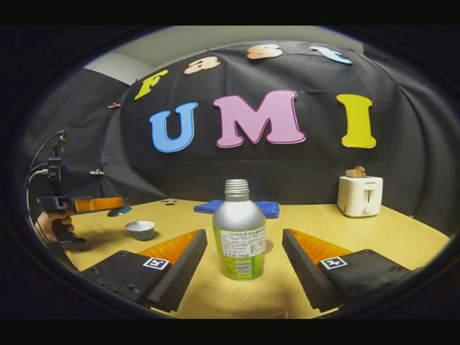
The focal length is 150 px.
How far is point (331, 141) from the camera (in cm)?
47.8
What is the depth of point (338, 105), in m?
0.41
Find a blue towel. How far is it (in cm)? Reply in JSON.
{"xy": [268, 206], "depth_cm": 53.8}
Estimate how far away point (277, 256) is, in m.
0.24
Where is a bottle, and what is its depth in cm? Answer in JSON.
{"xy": [238, 218], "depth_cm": 15.4}
